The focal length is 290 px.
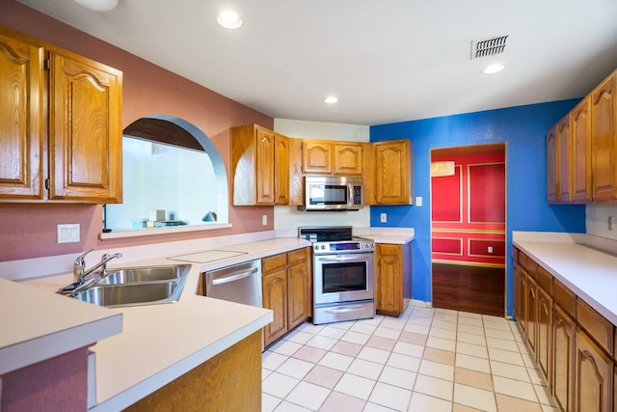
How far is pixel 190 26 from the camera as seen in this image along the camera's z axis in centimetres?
179

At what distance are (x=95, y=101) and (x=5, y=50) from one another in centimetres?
37

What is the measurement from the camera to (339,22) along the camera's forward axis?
5.74 feet

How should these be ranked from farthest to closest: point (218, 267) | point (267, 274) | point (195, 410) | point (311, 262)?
point (311, 262) → point (267, 274) → point (218, 267) → point (195, 410)

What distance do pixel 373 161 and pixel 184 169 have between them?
3314 mm

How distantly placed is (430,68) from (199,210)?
4.06m

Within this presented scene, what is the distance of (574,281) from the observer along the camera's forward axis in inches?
57.9

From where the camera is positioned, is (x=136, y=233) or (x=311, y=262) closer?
(x=136, y=233)

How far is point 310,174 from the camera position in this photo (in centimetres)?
346

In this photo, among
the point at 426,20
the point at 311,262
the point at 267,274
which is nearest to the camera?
the point at 426,20

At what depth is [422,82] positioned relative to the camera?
2.58 metres

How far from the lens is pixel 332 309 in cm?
312

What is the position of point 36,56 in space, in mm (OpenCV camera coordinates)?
(-1274, -699, 1370)

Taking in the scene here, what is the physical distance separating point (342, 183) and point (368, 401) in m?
2.25

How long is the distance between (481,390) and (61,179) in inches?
111

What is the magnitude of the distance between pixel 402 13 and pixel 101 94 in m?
1.74

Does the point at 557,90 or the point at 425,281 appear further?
the point at 425,281

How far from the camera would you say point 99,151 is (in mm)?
1603

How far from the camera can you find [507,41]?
76.0 inches

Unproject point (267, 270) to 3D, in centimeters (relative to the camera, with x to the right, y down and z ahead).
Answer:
(-35, 55, 251)

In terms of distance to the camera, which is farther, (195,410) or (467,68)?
(467,68)

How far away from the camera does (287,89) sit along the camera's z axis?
2.74 metres

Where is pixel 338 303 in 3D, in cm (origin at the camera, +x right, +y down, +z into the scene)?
(33, 105, 314)
